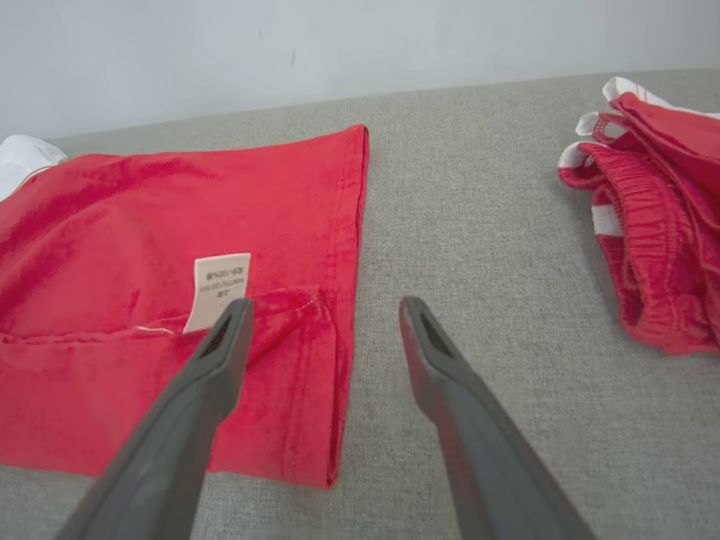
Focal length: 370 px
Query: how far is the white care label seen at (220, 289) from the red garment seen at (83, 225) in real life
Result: approx. 0.172 metres
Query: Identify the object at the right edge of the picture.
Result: A bunched red fabric item with white bands
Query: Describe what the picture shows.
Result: Two dark gripper fingers reach over a grey fabric-like surface with a red piece of cloth bearing a white label on the left and a bunched red and white fabric item on the right.
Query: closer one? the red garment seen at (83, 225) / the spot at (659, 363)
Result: the spot at (659, 363)
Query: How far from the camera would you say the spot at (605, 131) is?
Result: approx. 0.206 metres
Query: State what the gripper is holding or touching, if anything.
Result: The gripper is open and does not appear to be holding anything.
